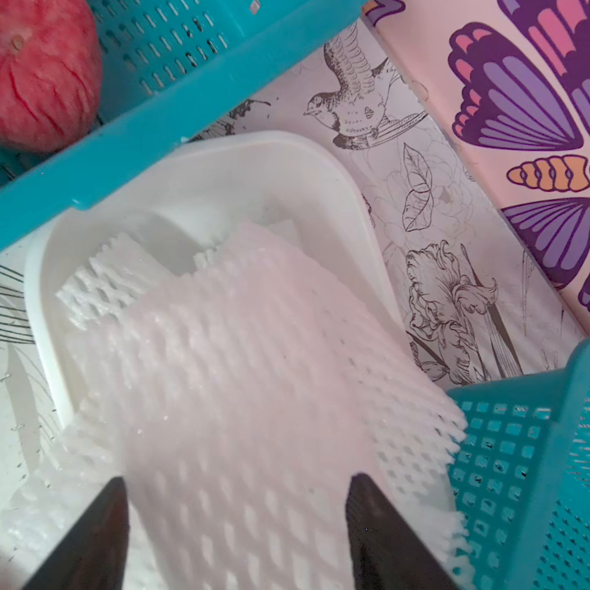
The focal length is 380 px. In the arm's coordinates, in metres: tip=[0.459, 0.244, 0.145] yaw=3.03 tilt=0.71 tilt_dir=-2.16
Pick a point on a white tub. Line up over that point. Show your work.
White tub: at (235, 145)
Spot straight below the gripper: (155, 415)
Error right in the image ≈ 0.020 m
Error up in the image ≈ 0.121 m
Image right, in the arm's axes = (cos(yaw), sin(yaw)) = (cos(3.03), sin(3.03)) = (-0.994, 0.111)
Image up, in the arm's axes = (-sin(yaw), cos(yaw)) = (-0.111, -0.994)
Move = error right × image right + error up × image up = 0.020 × (-0.994, 0.111) + 0.121 × (-0.111, -0.994) = (-0.033, -0.118) m
Target = tip + move = (0.459, 0.244) + (-0.033, -0.118) = (0.426, 0.126) m
Distance to move = √((-0.033)² + (-0.118)²) = 0.123 m
Lined up before the move (within 0.02 m)? 0.123 ≥ 0.02, so no
